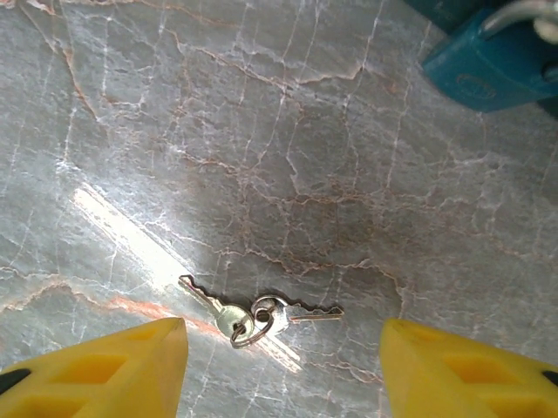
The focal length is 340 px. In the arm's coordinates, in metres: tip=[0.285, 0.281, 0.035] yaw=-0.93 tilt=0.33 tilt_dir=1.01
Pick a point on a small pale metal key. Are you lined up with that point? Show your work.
Small pale metal key: pixel (228, 321)
Spot straight below the gripper: (291, 302)
Gap right in the image ≈ -0.021 m
Gap up in the image ≈ -0.008 m
Image right, in the arm's axes = (cos(yaw), sin(yaw)) = (cos(-0.93), sin(-0.93)) = (0.598, -0.802)
Image up, in the arm's axes = (-sin(yaw), cos(yaw)) = (0.802, 0.598)
Move = gap right × image right + gap up × image up = -0.021 × (0.598, -0.802) + (-0.008) × (0.802, 0.598) = (-0.019, 0.012) m
New position = tip + move = (0.285, 0.281) + (-0.019, 0.012) = (0.266, 0.293) m
Length of the move = √((-0.019)² + 0.012²) = 0.022 m
Lined up (within 0.02 m)? 0.022 ≥ 0.02, so no
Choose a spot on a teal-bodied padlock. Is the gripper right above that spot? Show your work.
Teal-bodied padlock: pixel (488, 70)
Spot straight below the gripper: (291, 302)
Gap right in the image ≈ 0.046 m
Gap up in the image ≈ 0.067 m
Image right, in the arm's axes = (cos(yaw), sin(yaw)) = (cos(-0.93), sin(-0.93)) = (0.598, -0.802)
Image up, in the arm's axes = (-sin(yaw), cos(yaw)) = (0.802, 0.598)
Move = gap right × image right + gap up × image up = 0.046 × (0.598, -0.802) + 0.067 × (0.802, 0.598) = (0.081, 0.003) m
New position = tip + move = (0.285, 0.281) + (0.081, 0.003) = (0.366, 0.284) m
Length of the move = √(0.081² + 0.003²) = 0.081 m
Lined up (within 0.02 m)? 0.081 ≥ 0.02, so no
